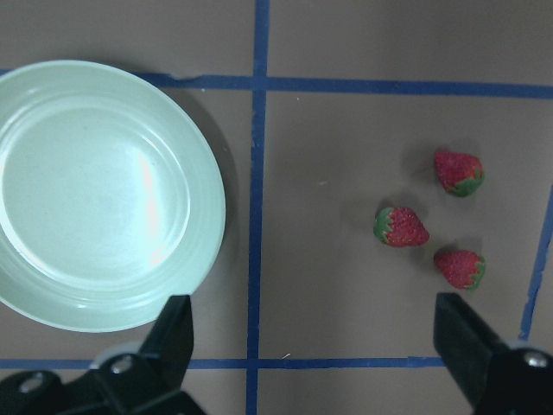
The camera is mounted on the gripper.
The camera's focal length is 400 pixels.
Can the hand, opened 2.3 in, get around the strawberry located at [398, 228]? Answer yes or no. Yes
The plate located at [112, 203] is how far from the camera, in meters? 0.300
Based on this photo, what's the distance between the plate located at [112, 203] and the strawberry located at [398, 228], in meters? 0.211
